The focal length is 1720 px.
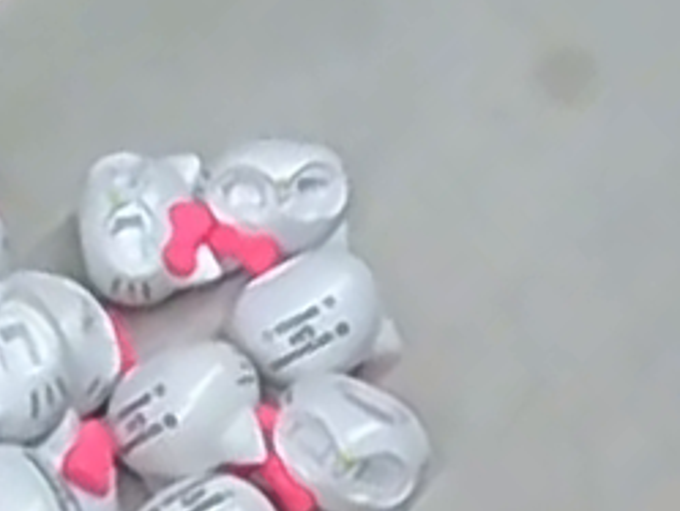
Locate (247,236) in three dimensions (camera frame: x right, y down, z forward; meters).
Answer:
(-0.016, -0.003, 0.288)

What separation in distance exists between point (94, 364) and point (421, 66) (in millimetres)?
89

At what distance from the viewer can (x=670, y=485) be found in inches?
11.15

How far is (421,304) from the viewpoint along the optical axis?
30.0cm

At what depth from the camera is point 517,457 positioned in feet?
0.939

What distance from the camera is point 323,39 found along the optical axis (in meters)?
0.321

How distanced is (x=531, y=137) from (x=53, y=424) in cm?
10.6

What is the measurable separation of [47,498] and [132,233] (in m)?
0.055

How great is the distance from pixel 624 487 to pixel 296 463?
55 mm

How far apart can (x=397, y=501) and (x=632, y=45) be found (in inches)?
4.04

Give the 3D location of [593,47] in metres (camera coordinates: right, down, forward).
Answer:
(0.047, -0.039, 0.320)

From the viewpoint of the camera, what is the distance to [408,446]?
269 mm

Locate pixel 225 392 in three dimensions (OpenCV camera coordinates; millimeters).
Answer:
(-18, 21, 266)

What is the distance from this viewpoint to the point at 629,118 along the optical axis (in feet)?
1.030

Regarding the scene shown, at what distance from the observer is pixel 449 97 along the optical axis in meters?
0.317

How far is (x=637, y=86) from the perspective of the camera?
317mm

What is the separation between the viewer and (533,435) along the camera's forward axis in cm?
28.8
